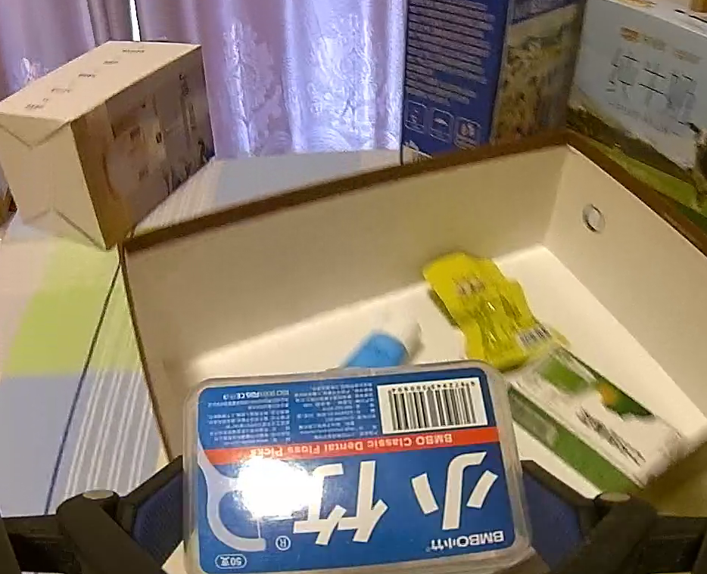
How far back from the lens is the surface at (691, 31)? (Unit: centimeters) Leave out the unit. 40.5
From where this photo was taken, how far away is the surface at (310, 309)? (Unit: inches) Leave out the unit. 15.6
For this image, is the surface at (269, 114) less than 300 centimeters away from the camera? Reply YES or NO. YES
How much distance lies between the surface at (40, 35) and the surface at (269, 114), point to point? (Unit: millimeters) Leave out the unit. 618
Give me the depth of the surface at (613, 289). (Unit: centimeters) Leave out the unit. 40.3
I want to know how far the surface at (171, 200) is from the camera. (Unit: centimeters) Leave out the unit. 52.6
